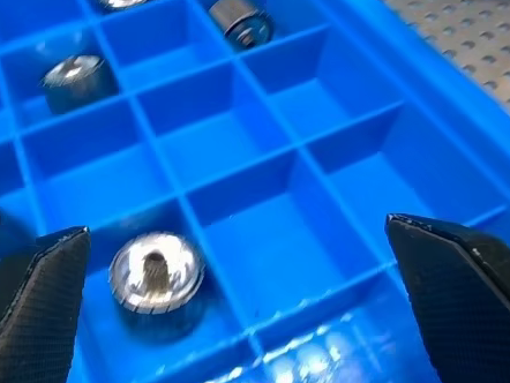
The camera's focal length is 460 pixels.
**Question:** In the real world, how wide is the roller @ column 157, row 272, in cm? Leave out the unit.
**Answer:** 3.1

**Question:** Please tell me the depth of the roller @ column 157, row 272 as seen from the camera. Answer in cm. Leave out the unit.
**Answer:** 15.9

